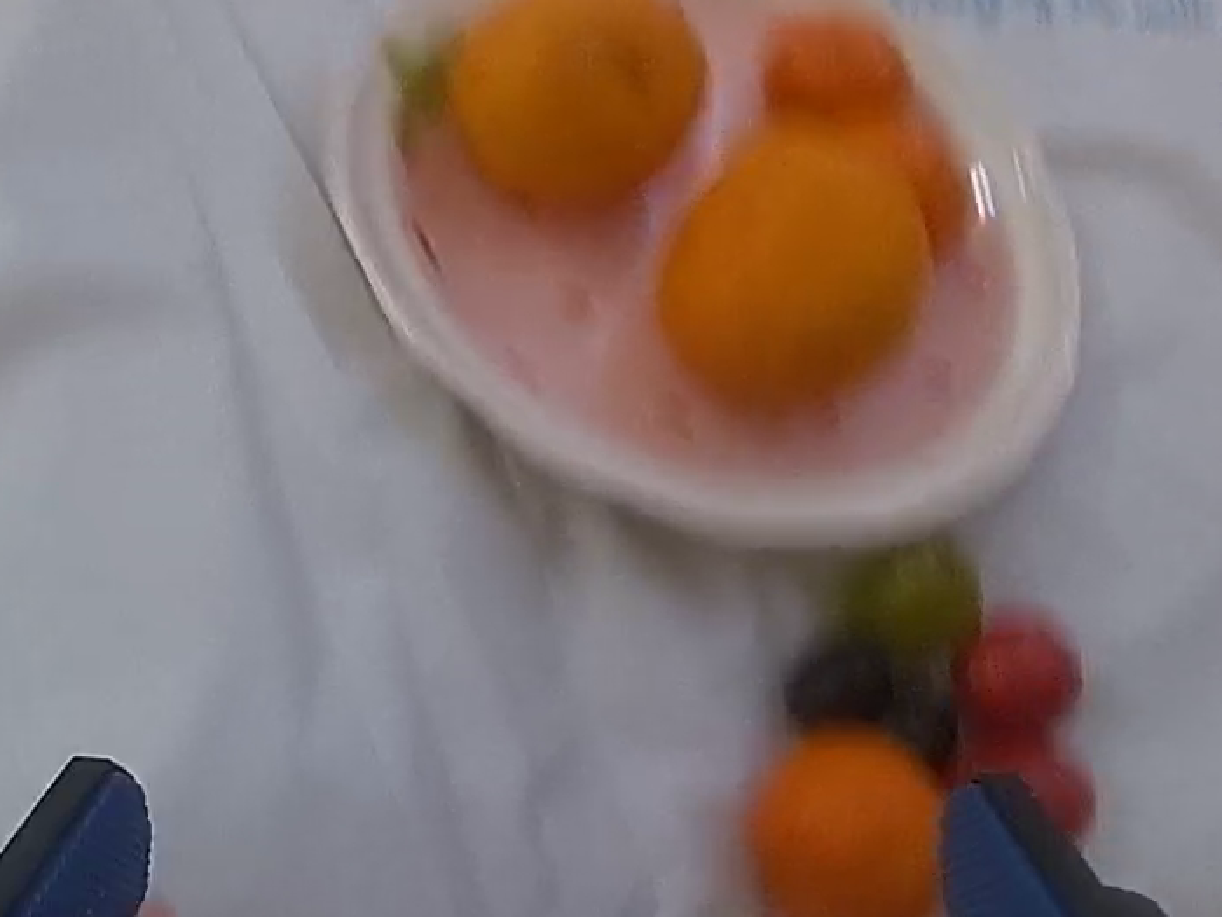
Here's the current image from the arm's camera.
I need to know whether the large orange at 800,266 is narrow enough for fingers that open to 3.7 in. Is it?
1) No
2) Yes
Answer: 2
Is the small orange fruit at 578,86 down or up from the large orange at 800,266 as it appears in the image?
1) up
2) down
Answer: 1
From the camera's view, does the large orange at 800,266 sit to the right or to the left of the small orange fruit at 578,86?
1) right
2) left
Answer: 1
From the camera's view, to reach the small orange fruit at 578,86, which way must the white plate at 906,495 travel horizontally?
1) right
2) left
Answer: 2
